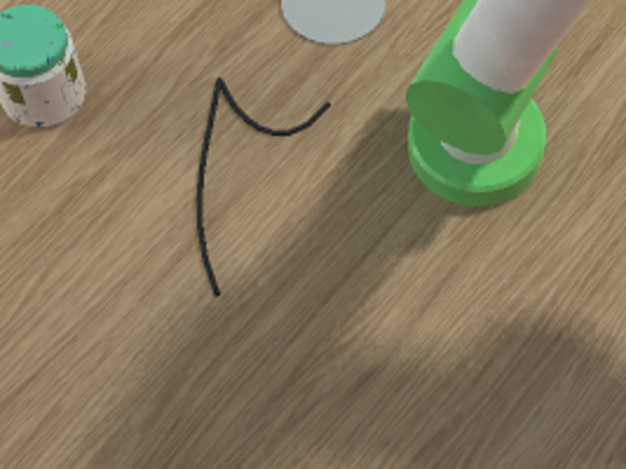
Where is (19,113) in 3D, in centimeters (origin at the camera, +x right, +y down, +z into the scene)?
(-26.7, -11.2, 154.1)

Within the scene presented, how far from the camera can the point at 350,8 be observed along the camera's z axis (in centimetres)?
160.9

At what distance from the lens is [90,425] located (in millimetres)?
1422

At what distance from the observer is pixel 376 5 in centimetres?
161.0

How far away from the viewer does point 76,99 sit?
61.07 inches

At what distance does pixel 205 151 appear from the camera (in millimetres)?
1537

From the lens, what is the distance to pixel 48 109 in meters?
1.532

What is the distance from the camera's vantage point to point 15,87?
1.499 m

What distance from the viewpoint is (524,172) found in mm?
1479

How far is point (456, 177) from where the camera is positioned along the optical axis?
147.9 cm

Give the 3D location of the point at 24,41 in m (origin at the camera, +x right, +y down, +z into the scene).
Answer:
(-0.254, -0.173, 1.491)
